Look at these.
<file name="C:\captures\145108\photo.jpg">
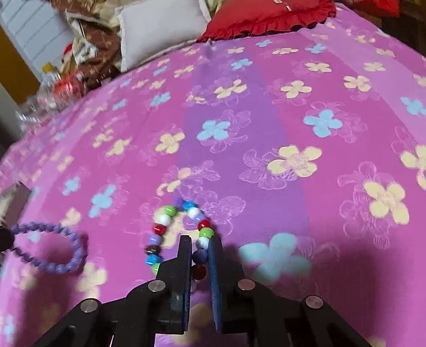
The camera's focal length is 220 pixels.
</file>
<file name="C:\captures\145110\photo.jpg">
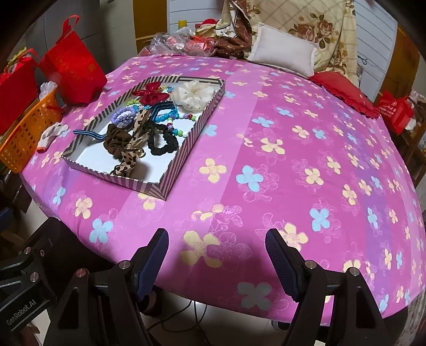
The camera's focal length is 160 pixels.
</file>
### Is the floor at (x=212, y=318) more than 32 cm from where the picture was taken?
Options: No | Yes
Yes

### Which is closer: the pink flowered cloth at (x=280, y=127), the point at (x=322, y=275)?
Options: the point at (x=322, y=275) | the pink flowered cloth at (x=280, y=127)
the point at (x=322, y=275)

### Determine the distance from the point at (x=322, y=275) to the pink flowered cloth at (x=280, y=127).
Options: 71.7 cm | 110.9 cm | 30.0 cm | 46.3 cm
30.0 cm

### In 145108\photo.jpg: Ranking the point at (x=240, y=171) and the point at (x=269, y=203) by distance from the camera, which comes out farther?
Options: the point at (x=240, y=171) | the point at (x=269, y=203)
the point at (x=240, y=171)

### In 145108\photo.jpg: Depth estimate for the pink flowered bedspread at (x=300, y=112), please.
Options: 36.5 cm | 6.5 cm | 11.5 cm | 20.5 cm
20.5 cm

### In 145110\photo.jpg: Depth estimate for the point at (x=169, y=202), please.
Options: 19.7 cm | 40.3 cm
19.7 cm

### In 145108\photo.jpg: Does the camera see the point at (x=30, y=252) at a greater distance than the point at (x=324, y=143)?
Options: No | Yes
Yes

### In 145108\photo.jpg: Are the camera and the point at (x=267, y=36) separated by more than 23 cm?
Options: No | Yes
Yes

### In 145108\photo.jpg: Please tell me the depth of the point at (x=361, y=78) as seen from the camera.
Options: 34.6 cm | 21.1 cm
21.1 cm

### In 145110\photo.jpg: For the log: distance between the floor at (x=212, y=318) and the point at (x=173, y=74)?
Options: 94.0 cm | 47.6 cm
94.0 cm

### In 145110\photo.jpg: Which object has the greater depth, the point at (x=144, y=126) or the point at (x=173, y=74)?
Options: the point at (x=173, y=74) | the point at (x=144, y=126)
the point at (x=173, y=74)

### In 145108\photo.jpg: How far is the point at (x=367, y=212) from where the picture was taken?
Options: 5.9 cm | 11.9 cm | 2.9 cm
11.9 cm

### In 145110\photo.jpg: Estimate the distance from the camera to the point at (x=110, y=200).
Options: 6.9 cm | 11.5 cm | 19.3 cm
19.3 cm

